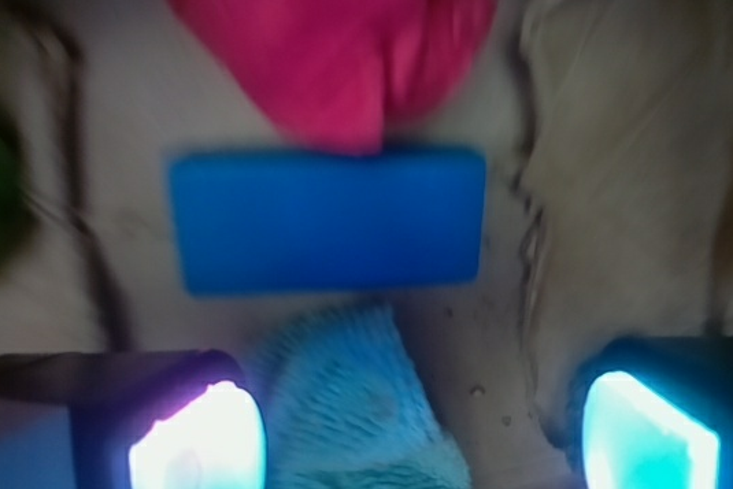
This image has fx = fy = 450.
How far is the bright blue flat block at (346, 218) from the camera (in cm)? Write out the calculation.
Actual size ≈ 6.1 cm
Opposite edges: (174, 224), (482, 214)
Apparent size = sqrt((482 - 174)^2 + (224 - 214)^2) = 308 px
Distance = focal length * actual size / apparent size = 450 * 6.1 / 308 = 8.9 cm
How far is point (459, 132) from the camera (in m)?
0.104
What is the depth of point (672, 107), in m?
0.109
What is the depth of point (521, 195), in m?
0.111
